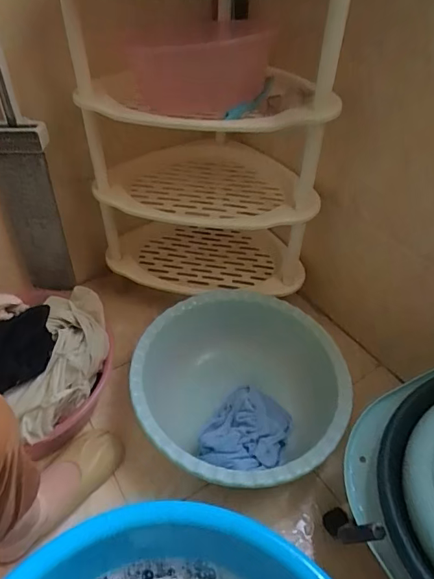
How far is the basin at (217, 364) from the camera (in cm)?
75.4
